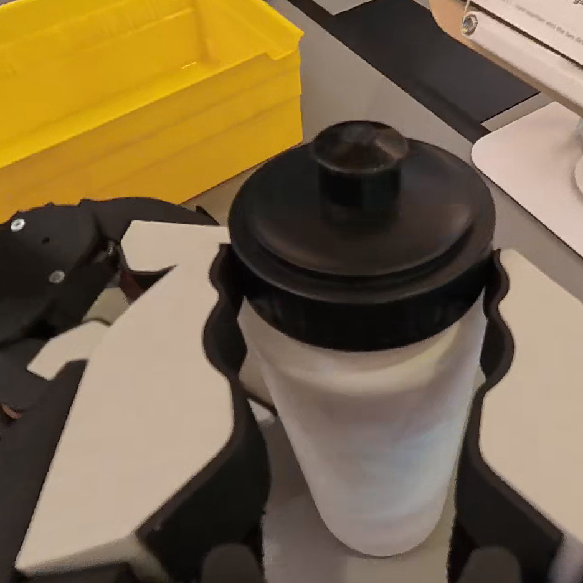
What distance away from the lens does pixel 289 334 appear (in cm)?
11.6

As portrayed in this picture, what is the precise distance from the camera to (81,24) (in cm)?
49.2

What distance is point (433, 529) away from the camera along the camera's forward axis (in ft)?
0.78

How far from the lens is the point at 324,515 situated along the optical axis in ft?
0.73

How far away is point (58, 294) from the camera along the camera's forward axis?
0.22 metres
